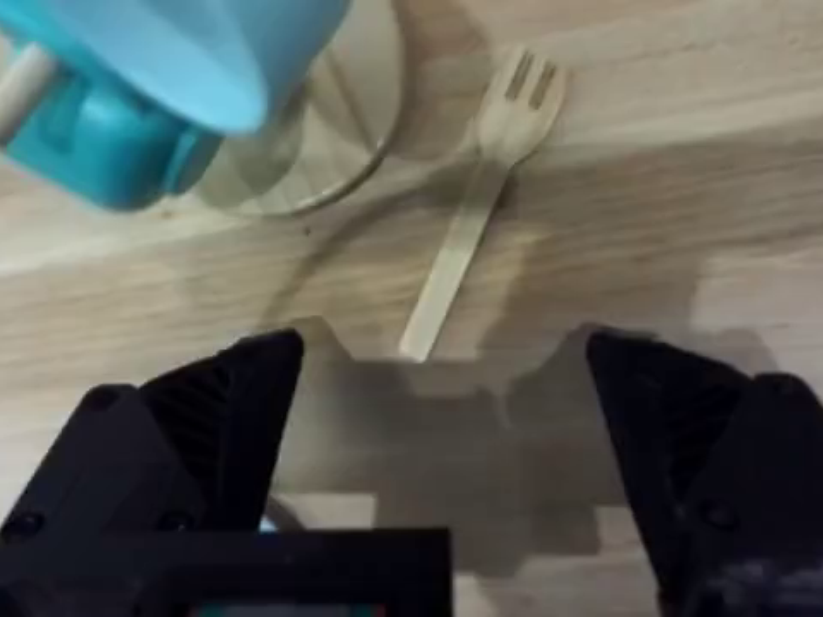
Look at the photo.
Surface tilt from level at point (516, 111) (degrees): 1 degree
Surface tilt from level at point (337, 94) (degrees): 4 degrees
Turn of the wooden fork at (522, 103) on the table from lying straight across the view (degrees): 63 degrees
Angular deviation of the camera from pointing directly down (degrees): 9 degrees
